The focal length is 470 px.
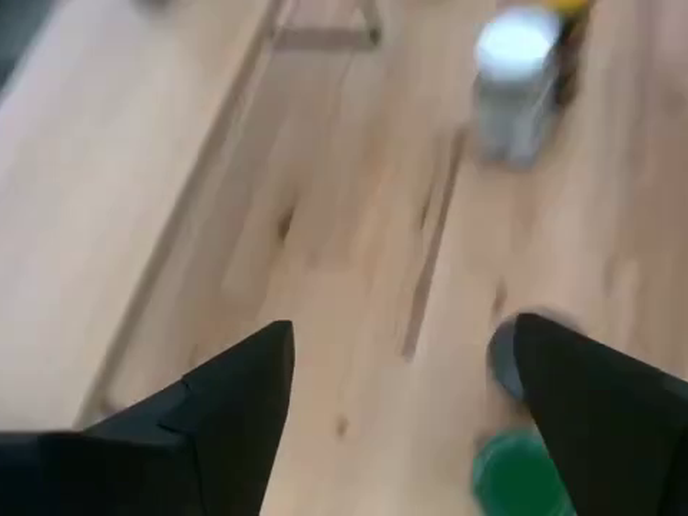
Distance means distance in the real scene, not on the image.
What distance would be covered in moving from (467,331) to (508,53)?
0.185 meters

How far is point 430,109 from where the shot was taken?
1.357 feet

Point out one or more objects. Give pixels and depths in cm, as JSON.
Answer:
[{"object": "green-lidded jar", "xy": [519, 470], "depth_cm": 19.5}]

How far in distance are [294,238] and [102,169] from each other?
0.161 meters

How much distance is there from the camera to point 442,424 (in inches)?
12.24

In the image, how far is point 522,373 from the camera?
0.328 ft

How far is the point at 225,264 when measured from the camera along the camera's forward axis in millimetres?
414

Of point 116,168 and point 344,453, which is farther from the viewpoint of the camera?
point 344,453

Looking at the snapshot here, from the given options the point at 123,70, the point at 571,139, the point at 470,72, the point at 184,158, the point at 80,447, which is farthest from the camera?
the point at 470,72

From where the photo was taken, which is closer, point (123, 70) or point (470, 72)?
point (123, 70)

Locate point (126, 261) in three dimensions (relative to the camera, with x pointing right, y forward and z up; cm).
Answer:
(-11.6, 25.2, -0.2)

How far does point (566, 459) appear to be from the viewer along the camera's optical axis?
83 mm

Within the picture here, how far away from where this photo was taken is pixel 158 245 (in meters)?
0.252

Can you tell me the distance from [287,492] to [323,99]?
13.62 inches

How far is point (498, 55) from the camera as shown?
280 mm

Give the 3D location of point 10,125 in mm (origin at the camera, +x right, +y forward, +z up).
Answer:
(-233, 332, 93)

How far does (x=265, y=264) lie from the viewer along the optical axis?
402 millimetres

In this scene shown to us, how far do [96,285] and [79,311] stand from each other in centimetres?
1.6
